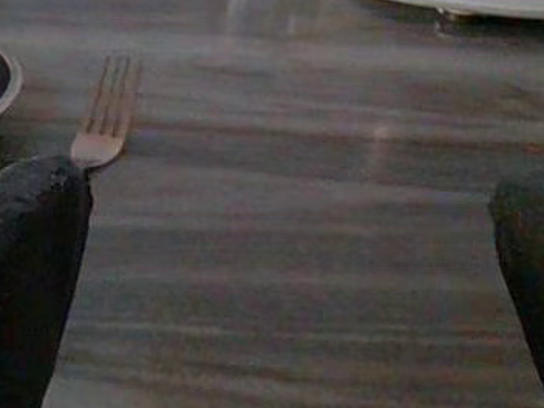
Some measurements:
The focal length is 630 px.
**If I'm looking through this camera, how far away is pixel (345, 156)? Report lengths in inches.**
11.7 in

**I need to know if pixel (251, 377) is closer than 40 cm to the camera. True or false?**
True

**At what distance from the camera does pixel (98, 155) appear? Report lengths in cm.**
27.9 cm

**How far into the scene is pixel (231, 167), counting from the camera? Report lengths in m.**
0.282 m

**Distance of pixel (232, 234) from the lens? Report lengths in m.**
0.243 m

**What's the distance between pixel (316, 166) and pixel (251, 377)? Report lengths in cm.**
12.5 cm

